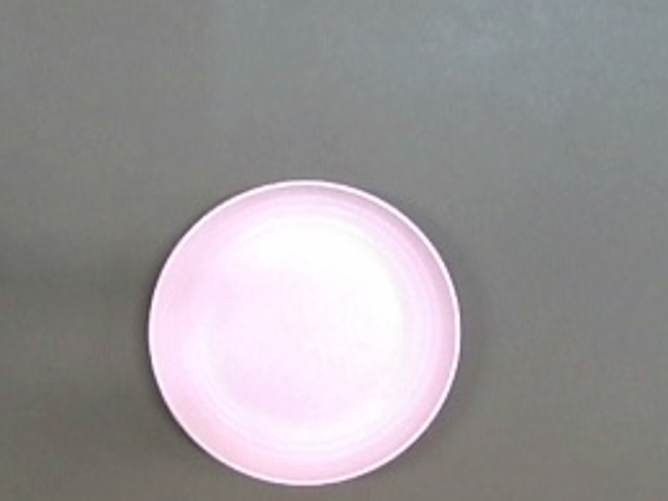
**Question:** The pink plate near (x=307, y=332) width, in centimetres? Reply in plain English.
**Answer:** The width across the pink plate near (x=307, y=332) works out to 19.9cm.

